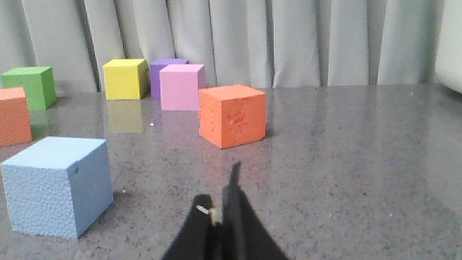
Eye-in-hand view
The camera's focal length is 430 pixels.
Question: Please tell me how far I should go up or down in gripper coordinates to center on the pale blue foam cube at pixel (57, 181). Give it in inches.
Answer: down: 4

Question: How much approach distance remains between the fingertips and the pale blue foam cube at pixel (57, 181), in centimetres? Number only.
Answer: 19

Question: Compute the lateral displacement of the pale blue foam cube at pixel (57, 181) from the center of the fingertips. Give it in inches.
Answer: left: 5

